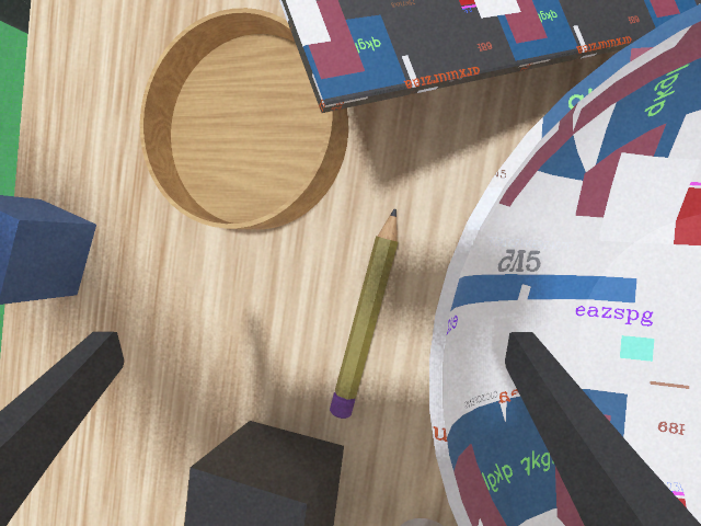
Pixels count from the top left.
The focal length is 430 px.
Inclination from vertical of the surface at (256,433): 0°
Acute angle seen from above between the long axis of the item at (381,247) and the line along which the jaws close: 75°
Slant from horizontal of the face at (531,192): 61°
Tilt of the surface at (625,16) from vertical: 55°
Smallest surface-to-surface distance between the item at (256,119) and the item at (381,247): 3.2 centimeters
